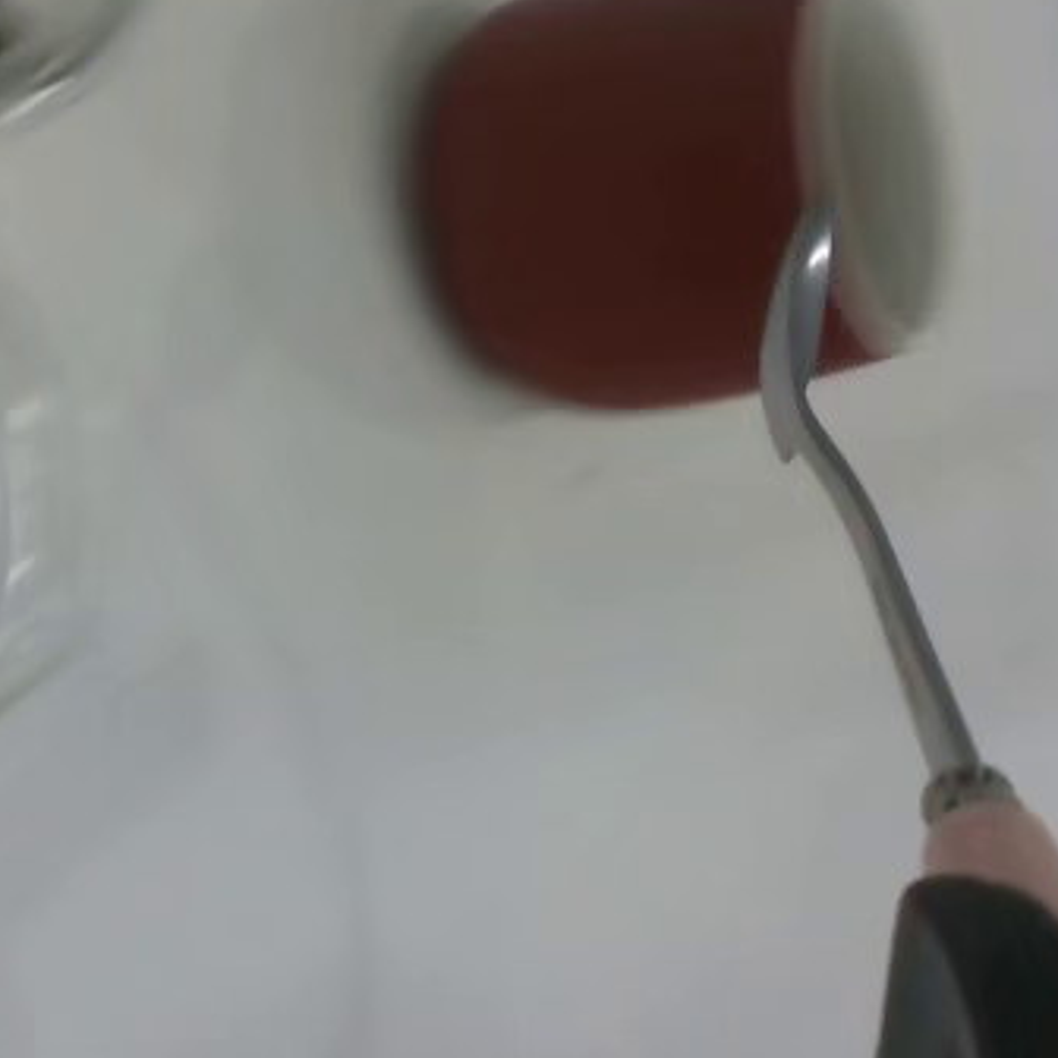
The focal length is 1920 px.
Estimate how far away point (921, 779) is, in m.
0.632
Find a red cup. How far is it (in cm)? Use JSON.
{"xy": [634, 133], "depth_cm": 36.2}
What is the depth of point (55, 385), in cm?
31.1
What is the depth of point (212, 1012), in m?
0.335
